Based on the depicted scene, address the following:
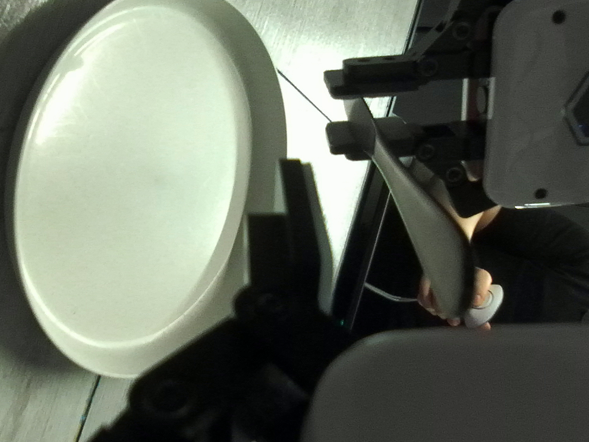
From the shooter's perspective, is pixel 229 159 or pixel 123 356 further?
pixel 229 159

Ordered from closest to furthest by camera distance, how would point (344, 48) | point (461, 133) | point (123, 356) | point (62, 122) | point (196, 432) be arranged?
1. point (196, 432)
2. point (461, 133)
3. point (62, 122)
4. point (123, 356)
5. point (344, 48)

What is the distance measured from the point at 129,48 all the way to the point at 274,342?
33.0 cm

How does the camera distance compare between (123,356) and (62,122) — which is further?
(123,356)

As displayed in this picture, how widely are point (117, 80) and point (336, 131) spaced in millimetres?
146

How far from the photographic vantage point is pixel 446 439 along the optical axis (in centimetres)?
7.2

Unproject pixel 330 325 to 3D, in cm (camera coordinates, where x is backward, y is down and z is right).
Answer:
(-10.5, 1.7, 0.6)

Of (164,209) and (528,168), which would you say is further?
(164,209)

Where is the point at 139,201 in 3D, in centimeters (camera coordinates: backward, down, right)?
(-42.2, -1.3, -10.4)

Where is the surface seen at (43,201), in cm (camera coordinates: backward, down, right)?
(-35.4, -1.1, -14.3)

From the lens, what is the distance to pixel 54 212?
363 mm

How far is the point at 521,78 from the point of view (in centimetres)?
26.9

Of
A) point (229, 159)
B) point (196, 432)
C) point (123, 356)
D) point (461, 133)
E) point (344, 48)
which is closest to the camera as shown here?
point (196, 432)

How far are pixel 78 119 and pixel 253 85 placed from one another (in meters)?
0.161

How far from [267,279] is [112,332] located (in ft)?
1.094

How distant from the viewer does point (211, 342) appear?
4.17 inches

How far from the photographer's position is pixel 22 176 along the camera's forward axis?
337 millimetres

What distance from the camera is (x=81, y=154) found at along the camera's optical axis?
0.371 metres

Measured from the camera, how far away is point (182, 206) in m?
0.459

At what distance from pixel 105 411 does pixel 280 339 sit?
37.4 cm

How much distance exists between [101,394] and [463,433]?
39.5 centimetres

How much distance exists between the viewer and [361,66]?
311 millimetres

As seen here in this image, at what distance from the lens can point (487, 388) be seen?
77 mm
